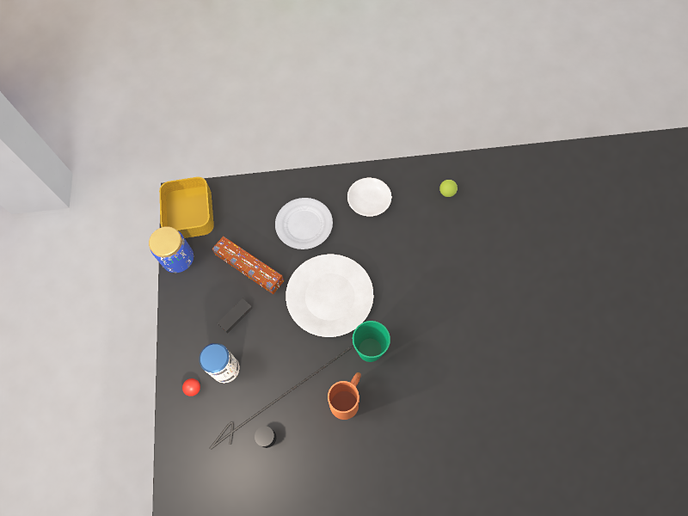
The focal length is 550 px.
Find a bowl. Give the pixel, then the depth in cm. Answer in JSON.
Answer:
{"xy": [369, 197], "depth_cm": 147.1}

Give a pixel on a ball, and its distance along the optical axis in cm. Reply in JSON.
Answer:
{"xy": [191, 387], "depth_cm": 124.4}

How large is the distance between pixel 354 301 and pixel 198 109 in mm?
1785

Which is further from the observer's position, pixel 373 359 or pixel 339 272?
pixel 339 272

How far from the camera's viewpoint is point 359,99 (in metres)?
2.74

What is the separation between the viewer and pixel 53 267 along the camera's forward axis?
2406 mm

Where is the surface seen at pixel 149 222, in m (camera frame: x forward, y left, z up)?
(2.486, 0.884, 0.162)

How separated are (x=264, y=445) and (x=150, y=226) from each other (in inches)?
61.72

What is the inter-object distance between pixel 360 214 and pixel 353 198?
0.199ft

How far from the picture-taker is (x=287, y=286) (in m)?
1.36

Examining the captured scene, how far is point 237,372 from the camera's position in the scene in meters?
1.28

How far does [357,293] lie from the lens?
4.462 ft

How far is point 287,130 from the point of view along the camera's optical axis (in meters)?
2.67

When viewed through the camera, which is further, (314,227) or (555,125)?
(555,125)

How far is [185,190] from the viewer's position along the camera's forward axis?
1492mm

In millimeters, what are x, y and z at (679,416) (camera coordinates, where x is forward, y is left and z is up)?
(1235, -757, -358)

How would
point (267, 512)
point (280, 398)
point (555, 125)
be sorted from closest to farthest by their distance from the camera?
point (267, 512) < point (280, 398) < point (555, 125)

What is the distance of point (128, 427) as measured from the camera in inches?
83.84

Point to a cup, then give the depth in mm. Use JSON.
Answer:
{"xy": [371, 340], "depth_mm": 1314}

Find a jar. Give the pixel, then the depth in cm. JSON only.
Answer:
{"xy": [171, 249], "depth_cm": 130.4}

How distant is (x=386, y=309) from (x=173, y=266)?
0.54 metres
